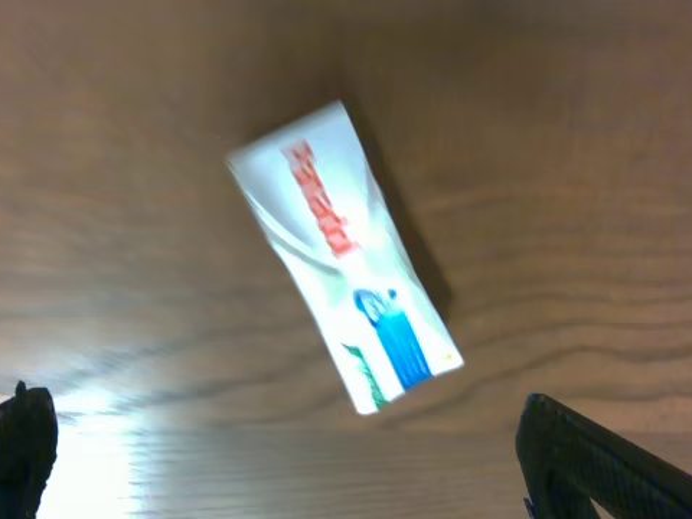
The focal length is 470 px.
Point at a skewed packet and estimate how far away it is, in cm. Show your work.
Pixel: (343, 257)
Opposite edges: (282, 128), (411, 386)
Span in the image = sqrt((411 - 282)**2 + (386 - 128)**2) = 288 px
Real span ~ 11.9 cm
Distance = focal length * real span / span in the image = 470 * 11.9 / 288 = 19.4 cm
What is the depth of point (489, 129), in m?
0.220
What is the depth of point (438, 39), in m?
0.214
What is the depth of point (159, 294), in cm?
21.6
